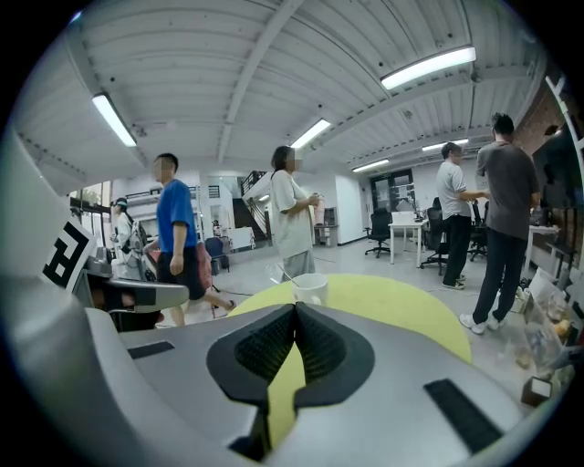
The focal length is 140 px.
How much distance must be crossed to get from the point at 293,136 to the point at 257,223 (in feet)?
14.065

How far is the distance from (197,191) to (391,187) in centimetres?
704.2

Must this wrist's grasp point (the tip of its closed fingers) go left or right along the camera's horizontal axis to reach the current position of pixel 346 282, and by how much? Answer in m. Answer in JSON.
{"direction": "right", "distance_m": 0.225}

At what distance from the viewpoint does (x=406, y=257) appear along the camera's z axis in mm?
2626

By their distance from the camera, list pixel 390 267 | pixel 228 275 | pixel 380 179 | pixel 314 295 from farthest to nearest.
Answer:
pixel 380 179 → pixel 228 275 → pixel 390 267 → pixel 314 295

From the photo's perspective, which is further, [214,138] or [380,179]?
[380,179]

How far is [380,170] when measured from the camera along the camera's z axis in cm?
516.4

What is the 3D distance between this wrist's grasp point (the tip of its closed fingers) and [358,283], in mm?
524

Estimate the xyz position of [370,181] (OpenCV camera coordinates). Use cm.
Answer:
(359.5, -253.4, 594.5)

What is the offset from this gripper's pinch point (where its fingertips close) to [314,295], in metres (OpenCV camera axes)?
(0.056, 0.104, 0.228)

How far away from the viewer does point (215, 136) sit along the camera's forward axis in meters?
2.425

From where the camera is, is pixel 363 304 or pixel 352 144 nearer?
pixel 363 304

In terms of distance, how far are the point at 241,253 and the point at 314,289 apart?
14.086 ft

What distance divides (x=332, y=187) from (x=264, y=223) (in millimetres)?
3495

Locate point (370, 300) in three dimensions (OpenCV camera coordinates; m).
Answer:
(0.249, 0.217, 0.398)

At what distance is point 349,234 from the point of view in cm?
495.5

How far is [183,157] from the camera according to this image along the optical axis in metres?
2.809

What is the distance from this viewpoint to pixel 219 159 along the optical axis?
3111 millimetres

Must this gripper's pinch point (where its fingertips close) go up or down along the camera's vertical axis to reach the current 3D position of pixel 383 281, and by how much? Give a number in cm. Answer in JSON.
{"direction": "down", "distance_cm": 14.1}

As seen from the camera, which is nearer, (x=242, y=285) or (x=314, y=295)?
(x=314, y=295)

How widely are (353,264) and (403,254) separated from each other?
1.368 m

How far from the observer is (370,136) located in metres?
3.027

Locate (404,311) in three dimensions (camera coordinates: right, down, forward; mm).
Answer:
(313, 220, 304)

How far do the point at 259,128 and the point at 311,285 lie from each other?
3.216 metres

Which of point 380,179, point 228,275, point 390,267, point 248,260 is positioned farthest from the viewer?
point 380,179

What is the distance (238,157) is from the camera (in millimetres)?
3620

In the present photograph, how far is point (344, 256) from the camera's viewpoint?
345.3cm
